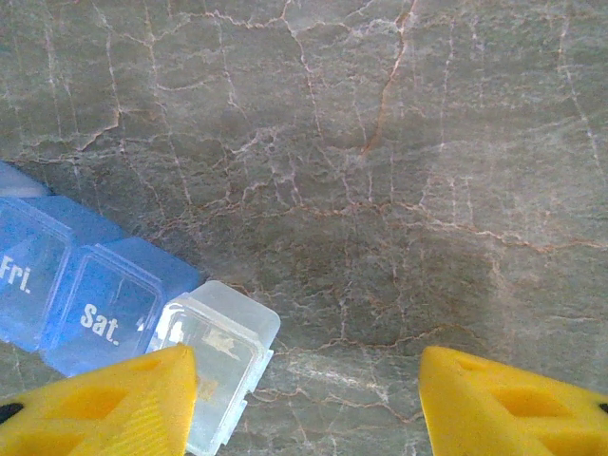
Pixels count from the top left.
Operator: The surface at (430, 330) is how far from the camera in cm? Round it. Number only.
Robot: 11
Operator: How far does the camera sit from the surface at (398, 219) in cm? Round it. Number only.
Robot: 10
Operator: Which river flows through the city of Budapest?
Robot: The Danube
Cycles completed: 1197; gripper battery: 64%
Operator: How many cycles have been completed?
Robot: 1197 cycles have been completed.
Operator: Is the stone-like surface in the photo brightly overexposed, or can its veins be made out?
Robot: Its veins can be made out
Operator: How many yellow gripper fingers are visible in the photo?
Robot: Two yellow gripper fingers are visible.
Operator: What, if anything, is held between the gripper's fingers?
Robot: The gripper isn't holding anything between its fingers.
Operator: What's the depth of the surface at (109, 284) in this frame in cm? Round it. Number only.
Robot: 10
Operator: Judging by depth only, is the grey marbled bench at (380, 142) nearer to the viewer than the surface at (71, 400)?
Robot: Nope
